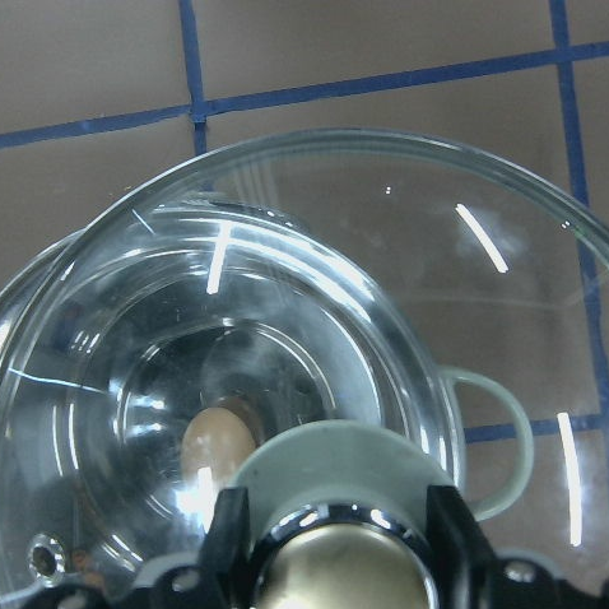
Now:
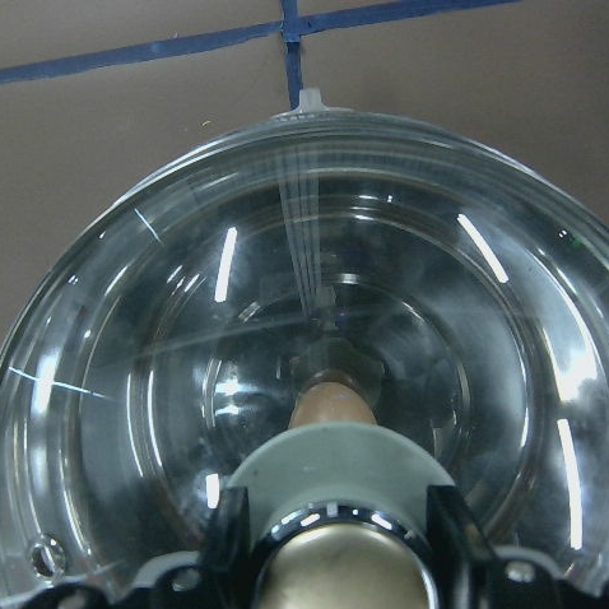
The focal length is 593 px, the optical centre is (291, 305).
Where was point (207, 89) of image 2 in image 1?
[128, 160]
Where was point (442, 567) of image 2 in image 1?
on the gripper
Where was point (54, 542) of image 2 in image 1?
moved
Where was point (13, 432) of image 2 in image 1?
out of view
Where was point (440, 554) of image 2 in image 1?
on the gripper
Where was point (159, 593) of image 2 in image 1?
on the gripper
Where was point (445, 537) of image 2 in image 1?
on the gripper
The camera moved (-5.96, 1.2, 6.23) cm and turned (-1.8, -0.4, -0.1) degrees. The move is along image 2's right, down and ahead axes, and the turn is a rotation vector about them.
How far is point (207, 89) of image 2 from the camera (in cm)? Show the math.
Same point in image 1: (128, 160)
Lens distortion: small
Without the rotation = (128, 160) rotated by (1.8, 0.4, 0.1) degrees = (131, 140)
Shift in x = 131 - 207 = -76 px
Pixels from centre = 131 - 291 = -160 px
Depth = (focal length * move right - pixels from centre * move ahead) / shift = (593 * (-5.96) - (-160) * 6.23) / (-76) = (-3534.28 - (-996.8)) / (-76) = -2537.48 / (-76) = 33.4 cm
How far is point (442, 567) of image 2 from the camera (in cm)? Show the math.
Same point in image 1: it moves with the camera, so can't triangulate
Depth by eye ~ 13.7 cm
